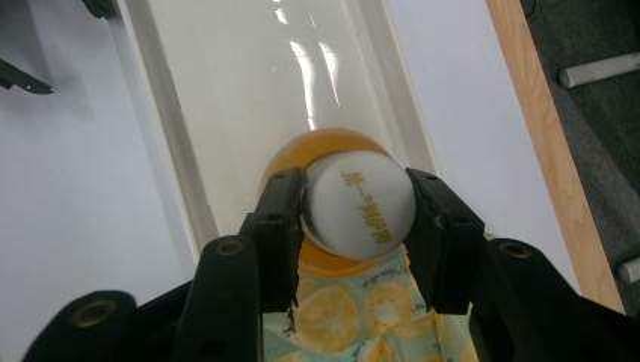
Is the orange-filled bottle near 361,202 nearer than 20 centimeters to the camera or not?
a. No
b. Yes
b
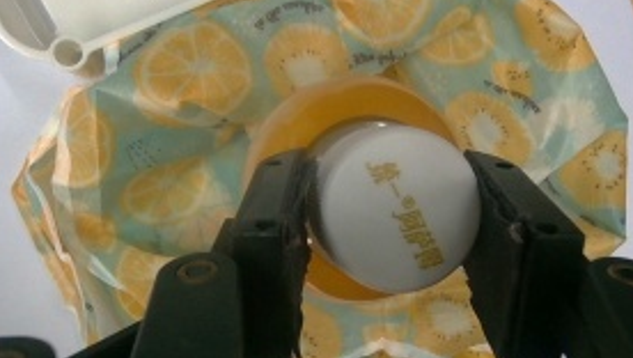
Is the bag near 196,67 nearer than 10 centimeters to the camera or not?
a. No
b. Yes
a
